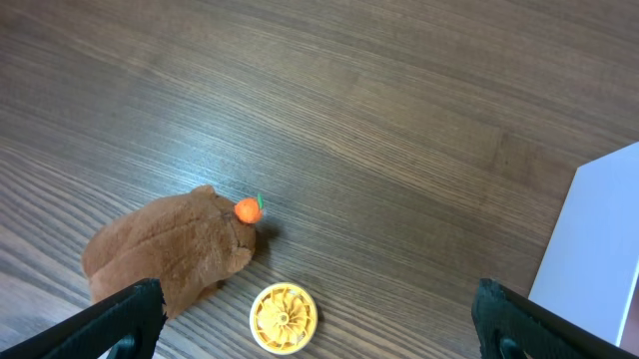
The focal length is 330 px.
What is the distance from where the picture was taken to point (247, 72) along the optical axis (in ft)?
1.124

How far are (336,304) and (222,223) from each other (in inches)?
4.69

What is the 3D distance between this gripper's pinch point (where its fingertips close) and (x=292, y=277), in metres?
0.190

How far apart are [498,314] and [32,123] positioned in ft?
1.335

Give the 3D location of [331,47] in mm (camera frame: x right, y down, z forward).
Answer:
(13, -148, 360)

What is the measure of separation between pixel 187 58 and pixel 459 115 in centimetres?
29.6

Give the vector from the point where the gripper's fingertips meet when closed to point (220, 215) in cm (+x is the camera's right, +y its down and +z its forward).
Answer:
(-7.1, -0.8, 13.9)

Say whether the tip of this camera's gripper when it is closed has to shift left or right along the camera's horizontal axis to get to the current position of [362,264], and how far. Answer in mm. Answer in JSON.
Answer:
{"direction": "right", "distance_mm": 38}

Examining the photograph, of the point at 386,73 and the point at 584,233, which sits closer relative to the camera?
the point at 584,233

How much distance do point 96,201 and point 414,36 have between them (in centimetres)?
37.1

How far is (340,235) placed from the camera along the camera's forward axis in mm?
292

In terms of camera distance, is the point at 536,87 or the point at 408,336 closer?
the point at 408,336

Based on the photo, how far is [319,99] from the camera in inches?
13.27

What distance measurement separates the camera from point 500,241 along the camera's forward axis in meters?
0.298

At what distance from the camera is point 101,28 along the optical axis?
352 mm

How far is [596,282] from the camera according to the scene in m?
0.211

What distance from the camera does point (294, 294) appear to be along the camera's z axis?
0.251 m

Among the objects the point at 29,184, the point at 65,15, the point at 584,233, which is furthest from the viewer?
the point at 65,15

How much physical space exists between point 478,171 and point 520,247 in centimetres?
8.0

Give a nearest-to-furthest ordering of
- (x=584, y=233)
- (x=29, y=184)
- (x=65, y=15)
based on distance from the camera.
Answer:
(x=584, y=233) < (x=29, y=184) < (x=65, y=15)

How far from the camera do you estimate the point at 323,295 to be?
10.80 inches

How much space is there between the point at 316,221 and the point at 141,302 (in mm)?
215

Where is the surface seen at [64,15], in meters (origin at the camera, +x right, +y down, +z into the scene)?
(-0.283, -0.183, 0.355)

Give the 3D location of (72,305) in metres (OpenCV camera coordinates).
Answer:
(-0.201, 0.102, 0.261)

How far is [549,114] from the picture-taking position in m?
0.347

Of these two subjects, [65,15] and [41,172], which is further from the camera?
[65,15]

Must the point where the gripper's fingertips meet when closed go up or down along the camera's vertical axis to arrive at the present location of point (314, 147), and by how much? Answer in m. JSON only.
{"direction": "up", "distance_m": 0.066}
